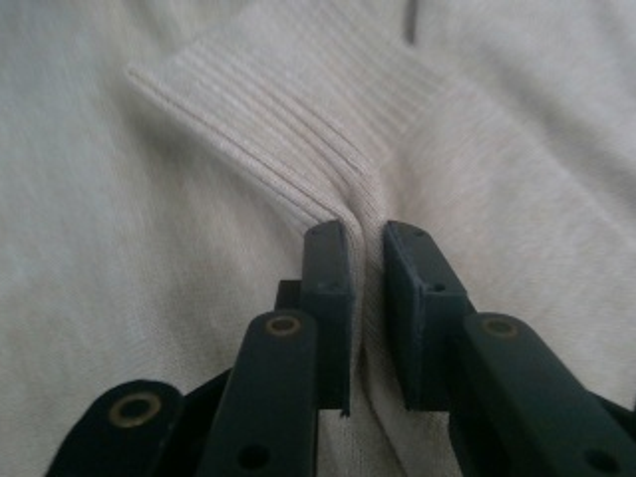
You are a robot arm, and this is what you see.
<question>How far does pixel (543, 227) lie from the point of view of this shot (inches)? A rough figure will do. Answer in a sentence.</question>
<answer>The camera is separated from pixel (543, 227) by 5 in.</answer>
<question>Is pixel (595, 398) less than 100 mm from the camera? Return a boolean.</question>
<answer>true</answer>
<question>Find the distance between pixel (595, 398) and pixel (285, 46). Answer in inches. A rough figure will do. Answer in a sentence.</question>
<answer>The real-world distance between pixel (595, 398) and pixel (285, 46) is approximately 5 in.</answer>
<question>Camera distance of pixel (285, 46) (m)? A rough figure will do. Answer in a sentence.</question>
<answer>The camera is separated from pixel (285, 46) by 0.13 m.</answer>
